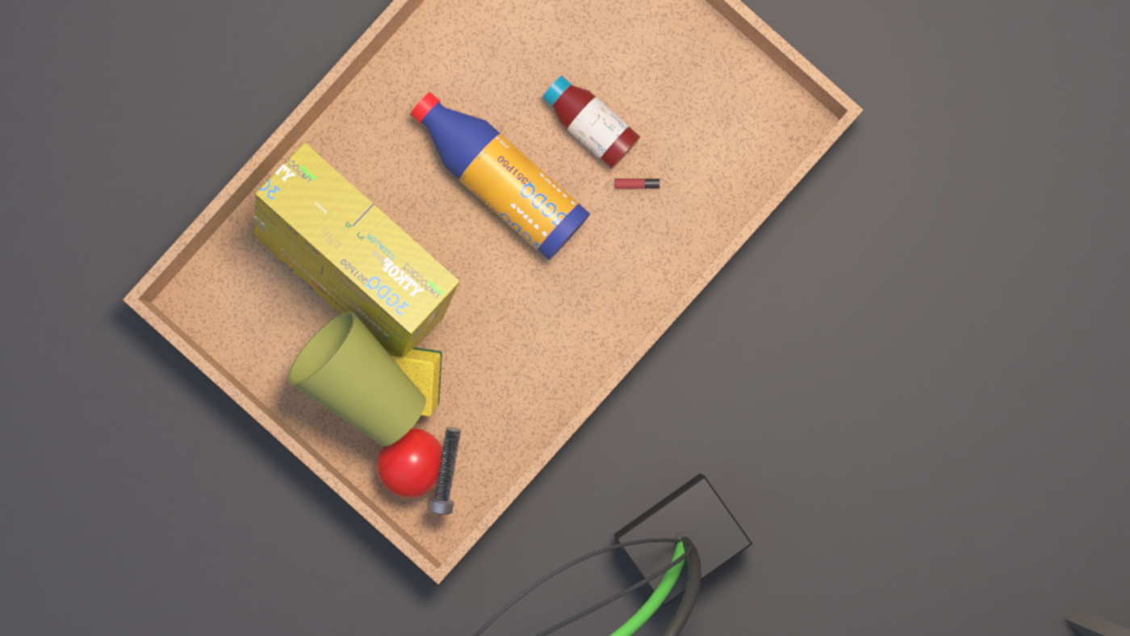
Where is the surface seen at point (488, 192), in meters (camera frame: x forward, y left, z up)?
(2.248, 0.073, 0.120)

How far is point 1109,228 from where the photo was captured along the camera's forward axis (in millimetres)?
2301

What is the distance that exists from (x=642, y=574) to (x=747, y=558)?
0.135m

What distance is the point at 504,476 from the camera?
2.290 m

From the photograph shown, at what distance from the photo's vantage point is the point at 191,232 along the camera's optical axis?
2.227 meters

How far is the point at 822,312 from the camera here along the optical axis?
7.541 ft

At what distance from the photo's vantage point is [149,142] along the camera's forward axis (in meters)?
2.306

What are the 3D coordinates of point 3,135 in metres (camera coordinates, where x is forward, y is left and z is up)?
(2.307, 0.549, 0.179)

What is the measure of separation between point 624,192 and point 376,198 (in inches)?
9.51

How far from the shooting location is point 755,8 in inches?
90.94

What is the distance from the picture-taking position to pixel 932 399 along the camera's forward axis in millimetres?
2295

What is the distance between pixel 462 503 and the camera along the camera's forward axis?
7.510ft

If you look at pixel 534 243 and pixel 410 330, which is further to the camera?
pixel 534 243

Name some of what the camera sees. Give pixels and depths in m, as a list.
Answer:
- box (351,252): 2.119 m

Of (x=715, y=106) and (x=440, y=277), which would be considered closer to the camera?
(x=440, y=277)

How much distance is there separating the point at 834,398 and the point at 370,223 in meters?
0.496

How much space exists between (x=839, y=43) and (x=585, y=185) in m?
0.284
